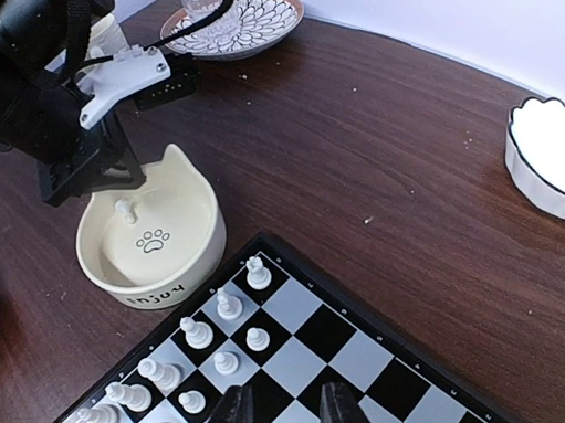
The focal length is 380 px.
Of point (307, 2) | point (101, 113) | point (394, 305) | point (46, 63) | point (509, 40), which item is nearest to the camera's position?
point (46, 63)

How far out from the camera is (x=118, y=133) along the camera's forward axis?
260mm

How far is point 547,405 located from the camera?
0.670 feet

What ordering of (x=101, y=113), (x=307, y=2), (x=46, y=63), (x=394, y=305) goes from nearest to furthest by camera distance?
(x=46, y=63) → (x=101, y=113) → (x=394, y=305) → (x=307, y=2)

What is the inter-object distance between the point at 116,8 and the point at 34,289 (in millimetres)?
608

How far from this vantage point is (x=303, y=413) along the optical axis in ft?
0.713

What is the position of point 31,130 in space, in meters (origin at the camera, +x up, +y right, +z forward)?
(0.051, -0.163, 0.202)

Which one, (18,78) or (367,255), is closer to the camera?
(18,78)

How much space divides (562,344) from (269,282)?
24.2cm

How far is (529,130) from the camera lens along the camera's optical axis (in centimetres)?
31.9

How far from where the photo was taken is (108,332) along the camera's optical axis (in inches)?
10.89

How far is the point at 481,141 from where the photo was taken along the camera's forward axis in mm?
352

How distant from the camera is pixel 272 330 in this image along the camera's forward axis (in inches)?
9.92

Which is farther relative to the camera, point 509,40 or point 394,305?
point 509,40

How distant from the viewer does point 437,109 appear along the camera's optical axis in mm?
384

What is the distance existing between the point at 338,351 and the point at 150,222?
0.193 metres

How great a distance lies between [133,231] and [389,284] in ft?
0.730

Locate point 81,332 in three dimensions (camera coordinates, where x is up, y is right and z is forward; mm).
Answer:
(-105, -171, 277)

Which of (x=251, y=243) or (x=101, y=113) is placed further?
(x=251, y=243)

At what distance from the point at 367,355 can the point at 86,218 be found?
254 mm

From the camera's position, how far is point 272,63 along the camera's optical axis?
461 millimetres

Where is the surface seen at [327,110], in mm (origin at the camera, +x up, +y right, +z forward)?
(109, 49, 397)

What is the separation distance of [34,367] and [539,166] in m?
0.515
